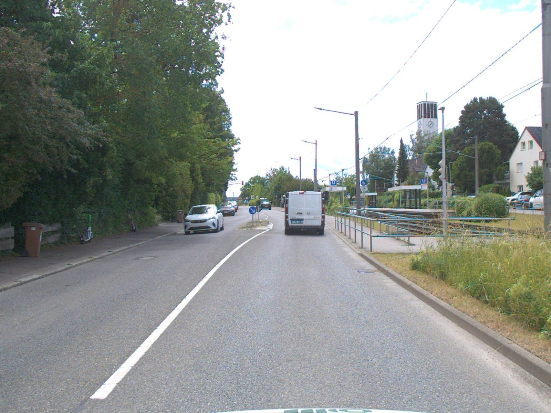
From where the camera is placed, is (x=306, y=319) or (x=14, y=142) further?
(x=14, y=142)

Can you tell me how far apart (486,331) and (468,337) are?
25 cm

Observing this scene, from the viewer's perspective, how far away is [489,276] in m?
7.99

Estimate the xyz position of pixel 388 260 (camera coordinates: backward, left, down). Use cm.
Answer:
(-1353, -277, 126)

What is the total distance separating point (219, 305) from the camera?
327 inches

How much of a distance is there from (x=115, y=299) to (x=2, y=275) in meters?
4.37

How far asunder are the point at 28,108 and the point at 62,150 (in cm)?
273

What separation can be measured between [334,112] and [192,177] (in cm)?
1850

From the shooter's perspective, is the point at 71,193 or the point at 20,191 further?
the point at 71,193

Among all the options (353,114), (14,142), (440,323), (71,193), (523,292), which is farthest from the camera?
(353,114)

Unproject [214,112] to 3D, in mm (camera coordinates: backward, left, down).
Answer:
(-48127, 5222, -7760)

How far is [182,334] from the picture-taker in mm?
6563

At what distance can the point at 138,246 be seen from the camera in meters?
20.5

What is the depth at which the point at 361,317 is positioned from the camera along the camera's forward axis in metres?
7.44

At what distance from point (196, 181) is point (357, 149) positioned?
19.6 m

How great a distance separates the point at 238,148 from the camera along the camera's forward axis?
227 ft

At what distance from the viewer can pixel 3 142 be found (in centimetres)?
1397

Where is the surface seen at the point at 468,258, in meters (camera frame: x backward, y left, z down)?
(-9.51, -3.35, 0.87)

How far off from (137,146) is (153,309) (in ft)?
68.7

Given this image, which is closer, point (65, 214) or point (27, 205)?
point (27, 205)

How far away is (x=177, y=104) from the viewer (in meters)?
25.6

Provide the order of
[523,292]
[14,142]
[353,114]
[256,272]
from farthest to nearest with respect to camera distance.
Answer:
[353,114], [14,142], [256,272], [523,292]

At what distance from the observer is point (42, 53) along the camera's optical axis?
12.8 meters
